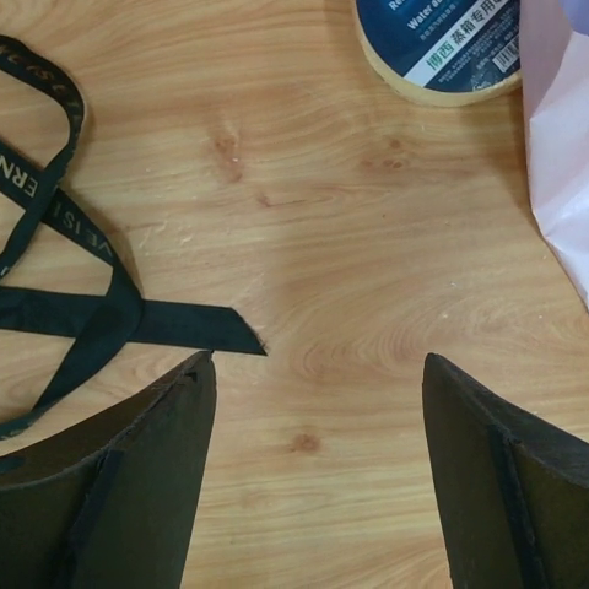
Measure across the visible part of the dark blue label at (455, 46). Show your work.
True span ≈ 6.8 cm
Endpoints: (371, 46), (517, 46)
Span in pixels = 517 - 371 = 146 px
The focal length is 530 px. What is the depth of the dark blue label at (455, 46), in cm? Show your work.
Depth = focal length · true span / span in pixels = 530 · 6.8 / 146 = 24.7 cm
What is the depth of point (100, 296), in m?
0.30
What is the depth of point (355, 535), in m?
0.32
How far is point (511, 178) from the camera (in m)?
0.29
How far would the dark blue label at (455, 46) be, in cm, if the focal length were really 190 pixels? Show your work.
Depth = focal length · true span / span in pixels = 190 · 6.8 / 146 = 8.8 cm
